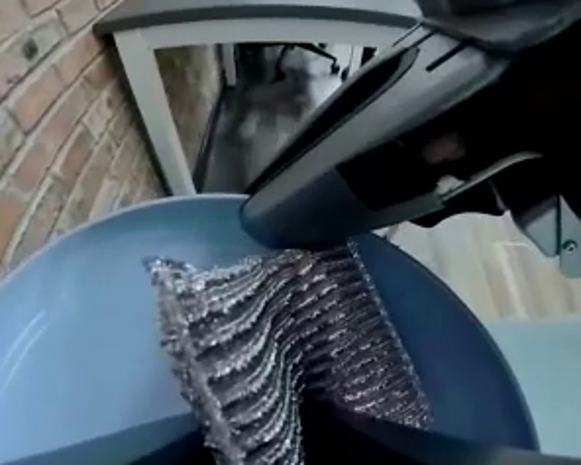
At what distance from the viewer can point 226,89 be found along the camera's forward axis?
1641mm

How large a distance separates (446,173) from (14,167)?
0.444 metres

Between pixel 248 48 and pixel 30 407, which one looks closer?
pixel 30 407

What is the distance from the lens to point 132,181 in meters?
0.617

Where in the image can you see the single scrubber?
[281, 354]

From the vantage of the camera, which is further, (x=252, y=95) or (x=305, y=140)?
(x=252, y=95)

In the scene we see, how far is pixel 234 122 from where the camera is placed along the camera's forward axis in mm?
1465

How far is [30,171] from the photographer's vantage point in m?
0.317

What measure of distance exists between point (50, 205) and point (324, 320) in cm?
44.3

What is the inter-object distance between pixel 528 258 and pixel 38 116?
5.430 feet

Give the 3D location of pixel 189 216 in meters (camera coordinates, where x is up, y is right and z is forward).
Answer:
(0.007, -0.045, 0.128)

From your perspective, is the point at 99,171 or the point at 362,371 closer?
the point at 362,371

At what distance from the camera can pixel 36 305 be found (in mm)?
107

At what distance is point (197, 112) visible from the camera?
1.117m

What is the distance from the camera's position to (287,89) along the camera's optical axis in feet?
5.497

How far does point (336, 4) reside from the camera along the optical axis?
0.442 metres

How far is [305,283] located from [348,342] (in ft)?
0.091

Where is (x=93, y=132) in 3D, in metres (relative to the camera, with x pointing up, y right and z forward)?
(0.185, -0.344, 0.460)
